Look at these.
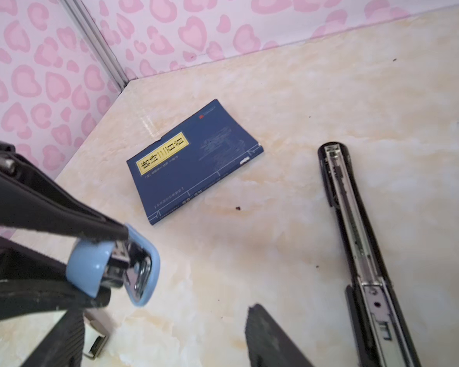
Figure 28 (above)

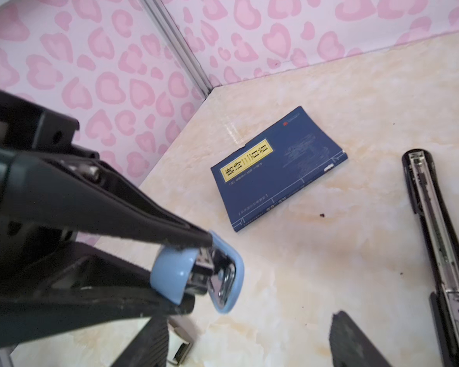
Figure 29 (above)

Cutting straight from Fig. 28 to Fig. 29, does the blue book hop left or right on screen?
right
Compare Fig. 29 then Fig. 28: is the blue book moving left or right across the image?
left
